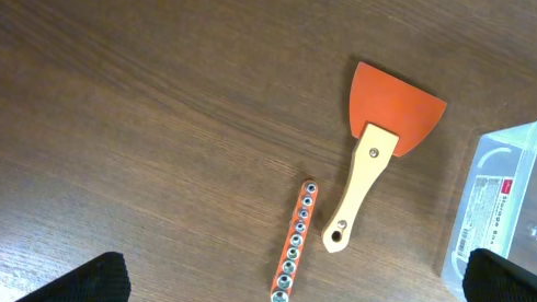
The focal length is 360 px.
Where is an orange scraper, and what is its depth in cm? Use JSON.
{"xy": [397, 112], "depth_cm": 35.2}
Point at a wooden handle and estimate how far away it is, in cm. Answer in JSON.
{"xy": [377, 143], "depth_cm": 34.7}
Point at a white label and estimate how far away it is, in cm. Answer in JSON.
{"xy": [487, 208], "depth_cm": 30.8}
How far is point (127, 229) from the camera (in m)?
0.342
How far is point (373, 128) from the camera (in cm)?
34.7
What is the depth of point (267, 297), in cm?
34.9
